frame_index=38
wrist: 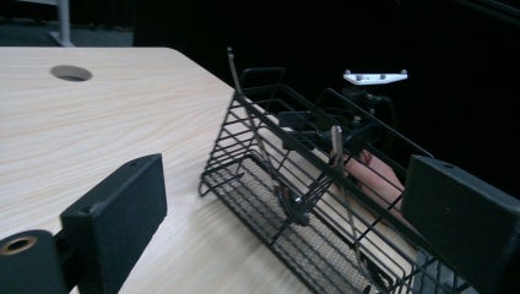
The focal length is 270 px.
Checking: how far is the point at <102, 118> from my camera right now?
331 millimetres.
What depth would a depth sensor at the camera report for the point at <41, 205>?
218 millimetres.
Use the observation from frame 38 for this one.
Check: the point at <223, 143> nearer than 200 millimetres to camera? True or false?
False.
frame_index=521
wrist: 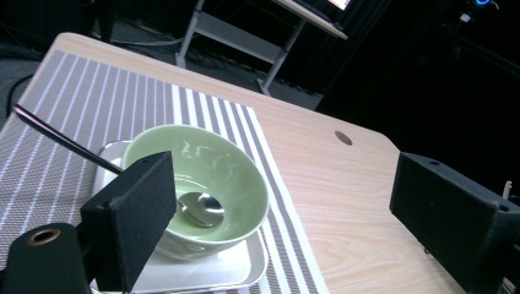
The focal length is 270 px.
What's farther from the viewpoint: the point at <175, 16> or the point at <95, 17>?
The point at <175, 16>.
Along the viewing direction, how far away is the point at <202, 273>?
225 millimetres.
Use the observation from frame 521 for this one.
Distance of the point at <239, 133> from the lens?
417 millimetres.
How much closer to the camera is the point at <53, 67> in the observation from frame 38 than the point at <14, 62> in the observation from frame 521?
851 millimetres.
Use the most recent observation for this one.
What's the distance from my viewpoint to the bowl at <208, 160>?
271 millimetres.
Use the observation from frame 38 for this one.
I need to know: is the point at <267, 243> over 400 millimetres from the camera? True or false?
False.
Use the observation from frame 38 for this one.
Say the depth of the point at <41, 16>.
1904 millimetres.
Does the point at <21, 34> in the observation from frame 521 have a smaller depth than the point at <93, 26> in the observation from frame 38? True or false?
True.
